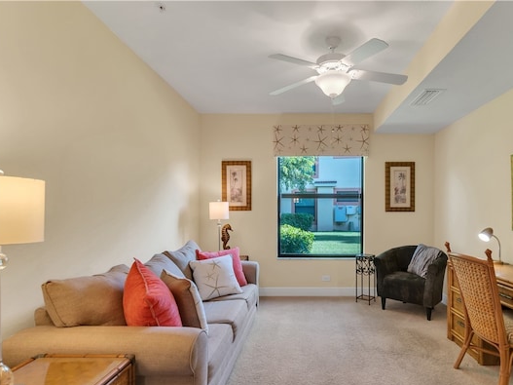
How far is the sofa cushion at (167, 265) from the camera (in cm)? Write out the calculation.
Edge pixels: (156, 253), (183, 278)
Real span ≈ 33.6 cm
Apparent span = √((183 − 156)² + (278 − 253)²) = 37 px
Focal length ≈ 300 px
Depth = focal length × real span ÷ apparent span = 300 × 33.6 ÷ 37 = 272.4 cm
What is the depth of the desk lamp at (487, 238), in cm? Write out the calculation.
Edge pixels: (481, 230), (503, 263)
Real span ≈ 38.7 cm
Apparent span = √((503 − 481)² + (263 − 230)²) = 40 px
Depth = focal length × real span ÷ apparent span = 300 × 38.7 ÷ 40 = 290.2 cm
